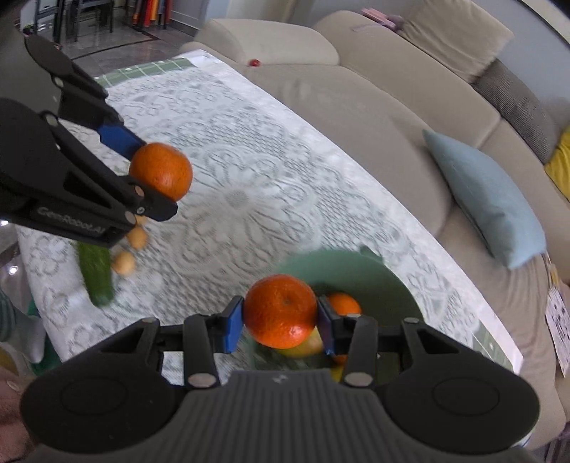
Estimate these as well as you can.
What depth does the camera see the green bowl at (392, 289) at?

28 cm

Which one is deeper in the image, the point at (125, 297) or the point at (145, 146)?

The point at (125, 297)

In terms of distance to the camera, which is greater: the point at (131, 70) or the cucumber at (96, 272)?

The point at (131, 70)

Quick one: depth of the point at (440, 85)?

86 cm

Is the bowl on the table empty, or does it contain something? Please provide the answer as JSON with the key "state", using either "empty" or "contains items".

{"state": "contains items"}

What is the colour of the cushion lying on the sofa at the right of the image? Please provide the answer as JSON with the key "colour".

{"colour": "blue-grey"}

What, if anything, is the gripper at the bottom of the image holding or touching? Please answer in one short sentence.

The gripper is holding a round orange fruit between its fingers.

